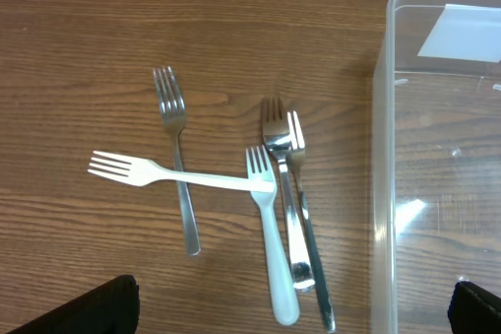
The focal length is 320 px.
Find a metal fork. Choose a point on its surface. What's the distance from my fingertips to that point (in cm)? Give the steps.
Where the fingertips would meet: pixel (293, 291), depth ≈ 9.5 cm
Metal fork: pixel (277, 134), depth ≈ 30.8 cm
Ahead = object depth − fingertip depth = 30.8 − 9.5 = 21.3 cm
Right of the fingertips ≈ -1.7 cm
Down from the fingertips ≈ -7.6 cm
Straight-line distance = √(ahead² + right² + down²) = √(21.3² + (-1.7)² + (-7.6)²) = 22.7 cm
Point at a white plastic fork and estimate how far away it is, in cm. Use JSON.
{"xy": [136, 171], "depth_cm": 30.5}
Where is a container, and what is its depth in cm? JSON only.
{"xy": [490, 99], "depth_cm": 32.8}
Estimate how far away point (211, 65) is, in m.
0.337
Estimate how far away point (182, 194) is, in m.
0.302
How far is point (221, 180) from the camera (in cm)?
30.2
